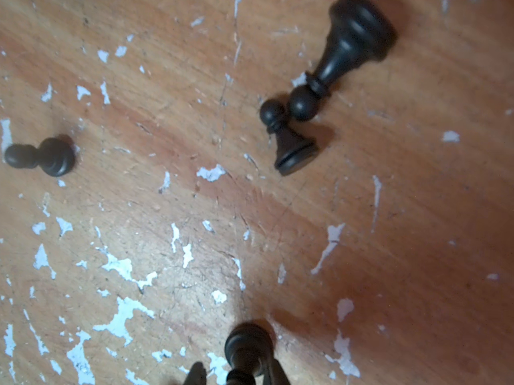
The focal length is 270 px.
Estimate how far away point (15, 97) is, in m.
0.123
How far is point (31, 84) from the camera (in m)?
0.119
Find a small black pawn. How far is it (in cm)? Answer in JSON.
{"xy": [297, 149], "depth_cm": 8.6}
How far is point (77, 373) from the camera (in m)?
0.148
